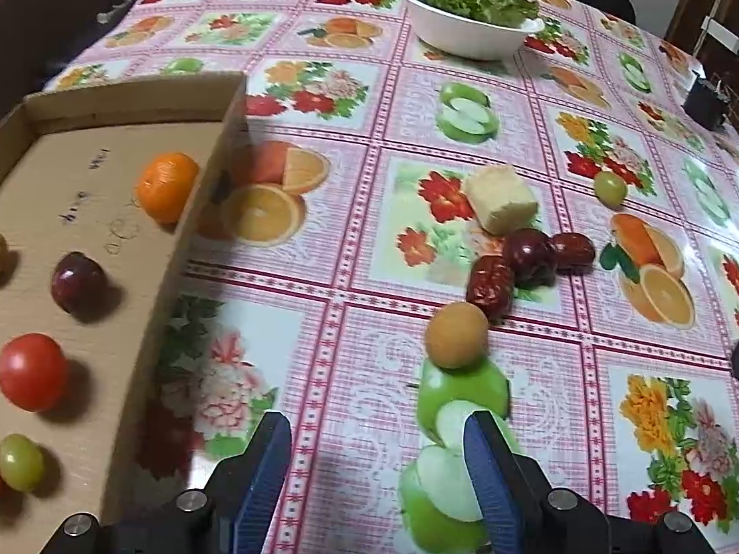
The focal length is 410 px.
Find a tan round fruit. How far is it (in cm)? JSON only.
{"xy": [457, 333], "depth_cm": 15.7}
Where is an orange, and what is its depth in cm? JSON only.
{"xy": [165, 183], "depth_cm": 17.0}
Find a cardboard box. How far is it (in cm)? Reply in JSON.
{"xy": [55, 174], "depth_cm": 20.4}
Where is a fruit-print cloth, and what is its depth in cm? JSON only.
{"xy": [339, 231], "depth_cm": 20.5}
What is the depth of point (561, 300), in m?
0.196
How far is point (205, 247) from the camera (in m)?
0.191
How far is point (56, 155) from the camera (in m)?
0.215
